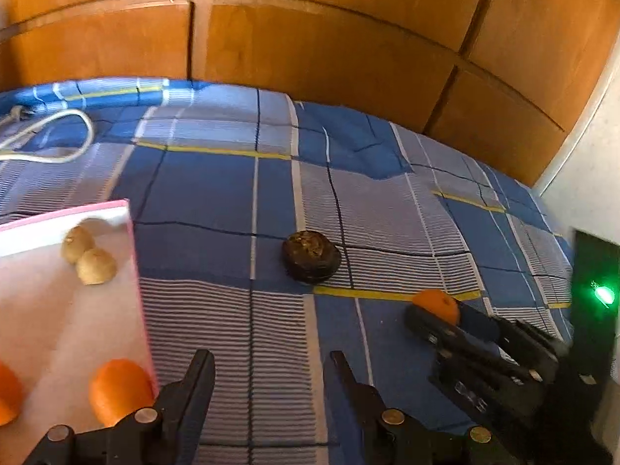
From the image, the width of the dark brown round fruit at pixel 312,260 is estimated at 4.2 cm.
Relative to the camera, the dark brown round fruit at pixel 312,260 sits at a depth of 21.0 cm.
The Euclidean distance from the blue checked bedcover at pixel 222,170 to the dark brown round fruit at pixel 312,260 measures 13.5 cm.
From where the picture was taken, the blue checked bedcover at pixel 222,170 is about 27.6 cm away.
